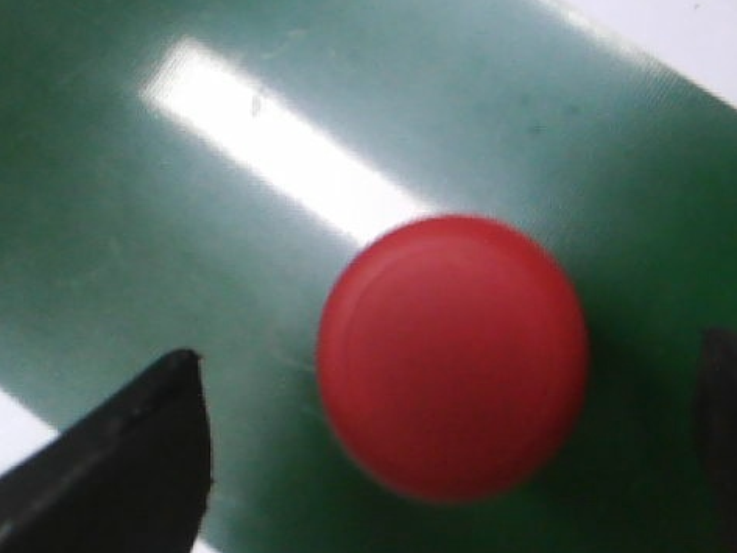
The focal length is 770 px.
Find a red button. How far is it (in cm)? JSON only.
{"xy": [452, 352], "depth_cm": 11.5}
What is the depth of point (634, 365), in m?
0.175
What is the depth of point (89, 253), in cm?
18.4
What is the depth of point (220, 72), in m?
0.189
